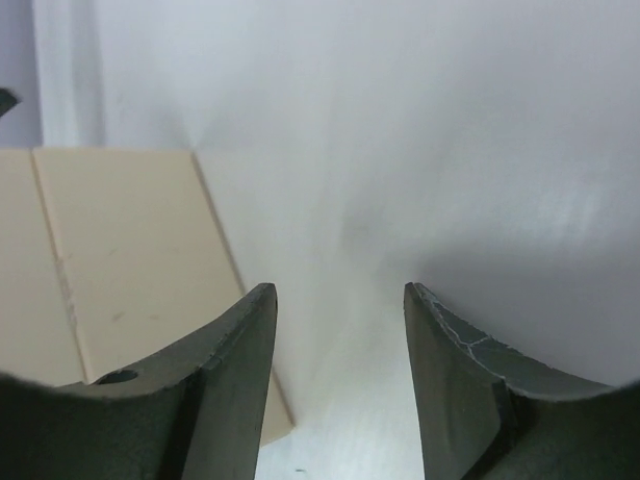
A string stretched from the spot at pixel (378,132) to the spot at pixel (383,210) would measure 2.7 centimetres.
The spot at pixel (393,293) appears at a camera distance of 15.8 centimetres.
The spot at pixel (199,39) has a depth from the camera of 25.1 centimetres.
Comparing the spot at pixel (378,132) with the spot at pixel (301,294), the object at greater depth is the spot at pixel (301,294).
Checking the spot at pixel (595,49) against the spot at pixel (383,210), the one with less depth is the spot at pixel (595,49).
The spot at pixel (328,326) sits 19.0 centimetres from the camera.
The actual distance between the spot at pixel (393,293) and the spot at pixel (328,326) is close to 4.3 centimetres.
